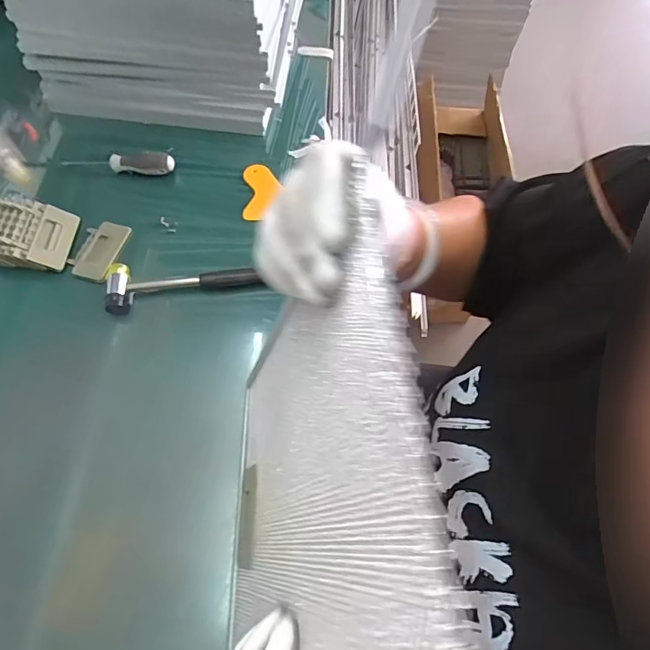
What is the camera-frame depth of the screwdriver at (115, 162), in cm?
62.2
